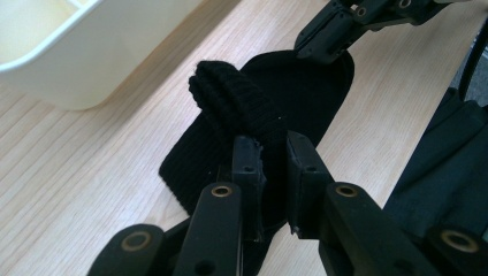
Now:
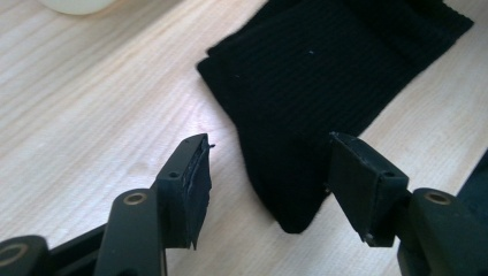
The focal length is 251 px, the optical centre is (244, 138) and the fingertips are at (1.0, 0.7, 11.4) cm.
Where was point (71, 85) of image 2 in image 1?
[88, 165]
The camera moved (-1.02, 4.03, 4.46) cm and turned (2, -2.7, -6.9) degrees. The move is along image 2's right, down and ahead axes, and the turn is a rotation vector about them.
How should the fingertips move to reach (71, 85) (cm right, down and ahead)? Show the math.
Match in image 1: (88, 165)
Lens distortion: small
With the camera's turn undone = (88, 165) rotated by (-2, 2.7, 6.9) degrees = (101, 155)
Shift in y = 155 - 85 = 70 px
Pixels from centre = 155 - 138 = 17 px
Depth = (focal length · move down - pixels from centre · move ahead) / shift = (251 · 4.03 - 17 · 4.46) / 70 = (1011.53 - 75.82) / 70 = 935.71 / 70 = 13.4 cm
Right of the camera = (x - centre x) · depth / focal length = (71 - 244) · 13.4 / 251 = -9.2 cm
Down from the camera = (y - centre y) · depth / focal length = (85 - 138) · 13.4 / 251 = -2.8 cm
From the fingertips = (right, down, depth) - fingertips = (-9.2, -2.8, 13.4) - (1.0, 0.7, 11.4) = (-10.2, -3.5, 2.0) cm
Between the fingers? no
